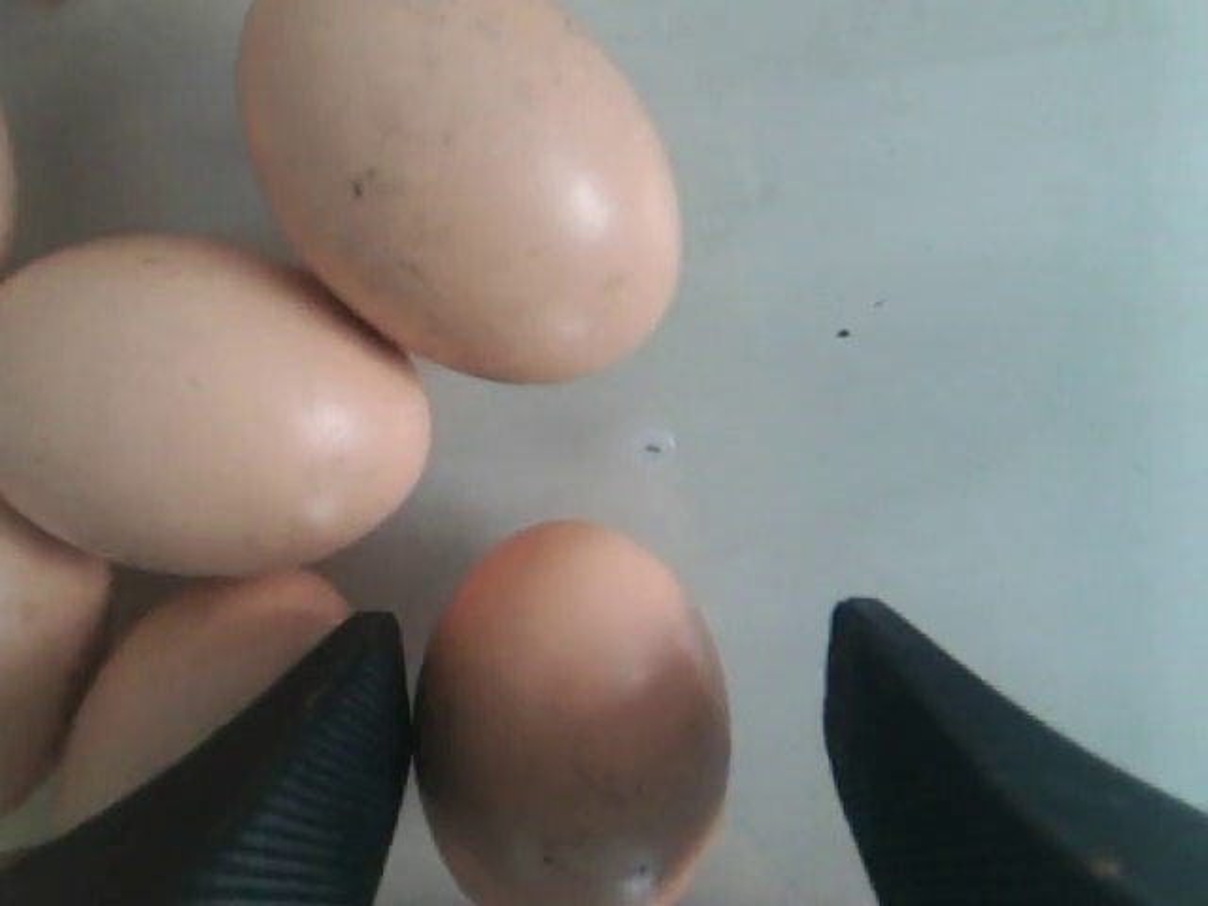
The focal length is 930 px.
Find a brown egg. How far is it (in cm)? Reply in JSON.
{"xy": [572, 712], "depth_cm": 10.2}
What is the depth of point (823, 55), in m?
0.138
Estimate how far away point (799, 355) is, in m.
0.147
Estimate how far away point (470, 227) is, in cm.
9.8
